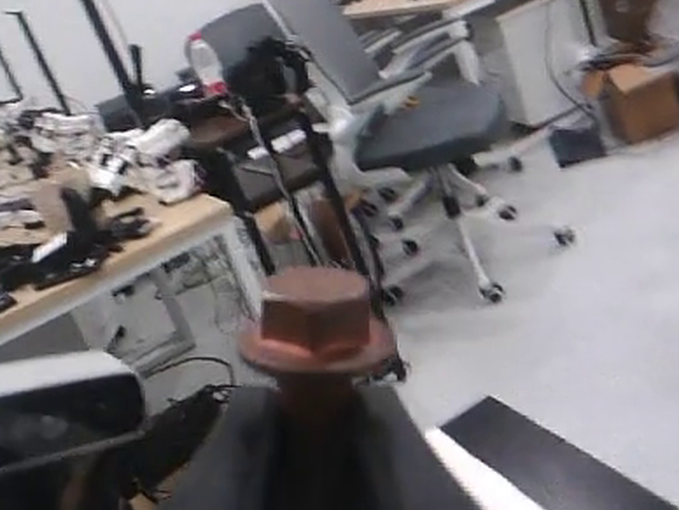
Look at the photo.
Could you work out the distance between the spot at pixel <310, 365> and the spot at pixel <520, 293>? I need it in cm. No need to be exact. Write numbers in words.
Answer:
Two hundred sixty-one centimetres.
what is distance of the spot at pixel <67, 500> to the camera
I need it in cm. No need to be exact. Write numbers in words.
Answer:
Twenty-six centimetres.
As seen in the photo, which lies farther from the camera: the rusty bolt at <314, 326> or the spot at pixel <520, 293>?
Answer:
The spot at pixel <520, 293>.
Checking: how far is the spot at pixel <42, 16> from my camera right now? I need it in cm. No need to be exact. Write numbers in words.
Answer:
Four hundred thirty-seven centimetres.
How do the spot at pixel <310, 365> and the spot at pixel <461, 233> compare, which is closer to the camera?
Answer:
The spot at pixel <310, 365>.
